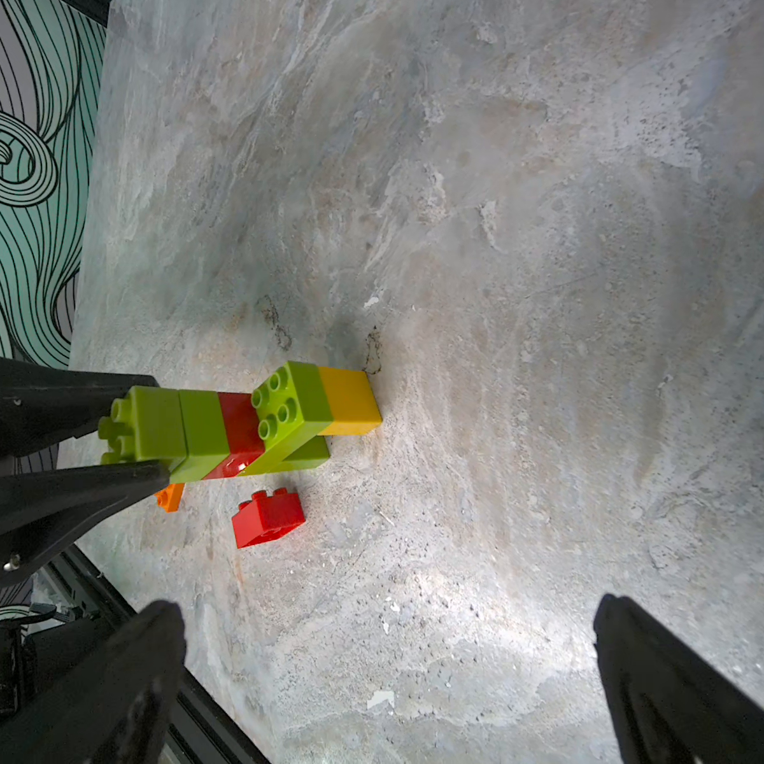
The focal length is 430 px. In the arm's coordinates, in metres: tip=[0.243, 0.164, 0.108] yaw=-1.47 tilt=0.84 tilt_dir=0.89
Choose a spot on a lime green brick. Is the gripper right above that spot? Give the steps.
Lime green brick: pixel (201, 402)
Spot straight below the gripper: (546, 526)
Error right in the image ≈ -0.141 m
Error up in the image ≈ 0.048 m
Image right, in the arm's axes = (cos(yaw), sin(yaw)) = (cos(-1.47), sin(-1.47)) = (0.101, -0.995)
Image up, in the arm's axes = (-sin(yaw), cos(yaw)) = (0.995, 0.101)
Move = error right · image right + error up · image up = -0.141 · (0.101, -0.995) + 0.048 · (0.995, 0.101) = (0.034, 0.145) m
Goal = tip + move = (0.243, 0.164) + (0.034, 0.145) = (0.277, 0.309) m
Distance to move = √(0.034² + 0.145²) = 0.149 m
Lined up (within 0.02 m)? 0.149 ≥ 0.02, so no
